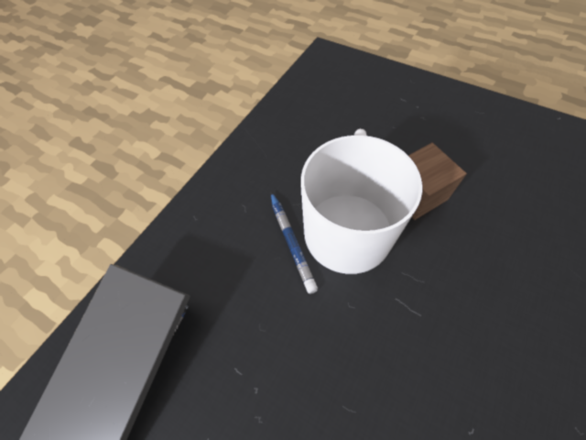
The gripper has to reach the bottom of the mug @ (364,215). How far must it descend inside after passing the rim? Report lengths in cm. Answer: 8.3 cm
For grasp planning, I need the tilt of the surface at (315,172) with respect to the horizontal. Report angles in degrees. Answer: 89 degrees
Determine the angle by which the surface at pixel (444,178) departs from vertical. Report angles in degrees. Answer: 90 degrees
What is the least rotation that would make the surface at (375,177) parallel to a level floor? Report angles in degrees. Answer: 89 degrees
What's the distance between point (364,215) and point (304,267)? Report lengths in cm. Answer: 8.3 cm
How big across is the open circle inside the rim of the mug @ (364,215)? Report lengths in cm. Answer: 8.5 cm
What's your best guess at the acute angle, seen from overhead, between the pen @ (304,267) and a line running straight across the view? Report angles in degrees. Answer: 69 degrees
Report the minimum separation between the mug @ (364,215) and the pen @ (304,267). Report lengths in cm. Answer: 0.8 cm
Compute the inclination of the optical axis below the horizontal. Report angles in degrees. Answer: 61 degrees
